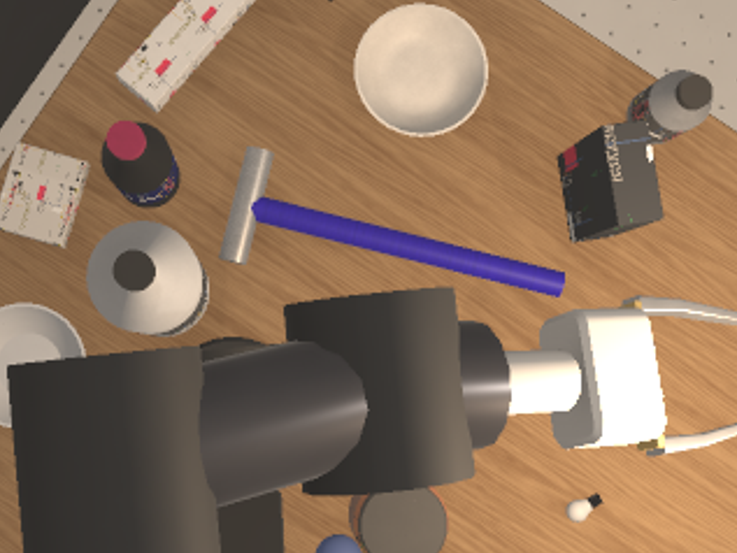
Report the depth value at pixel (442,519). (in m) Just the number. 1.21
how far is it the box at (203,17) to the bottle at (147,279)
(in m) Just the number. 0.38
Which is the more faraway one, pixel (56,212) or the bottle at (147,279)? pixel (56,212)
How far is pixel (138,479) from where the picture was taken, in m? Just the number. 0.70
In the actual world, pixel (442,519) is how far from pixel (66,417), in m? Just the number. 0.58
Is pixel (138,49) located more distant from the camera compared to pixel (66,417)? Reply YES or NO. YES
